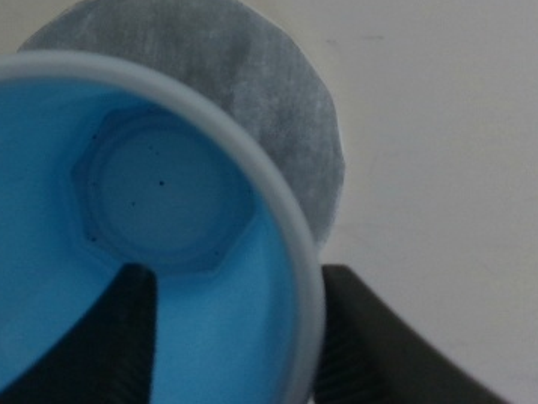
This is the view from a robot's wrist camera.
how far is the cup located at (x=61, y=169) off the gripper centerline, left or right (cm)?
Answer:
3.6 centimeters to the left, approximately.
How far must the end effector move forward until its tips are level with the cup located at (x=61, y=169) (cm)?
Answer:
Roughly 4.1 centimeters.
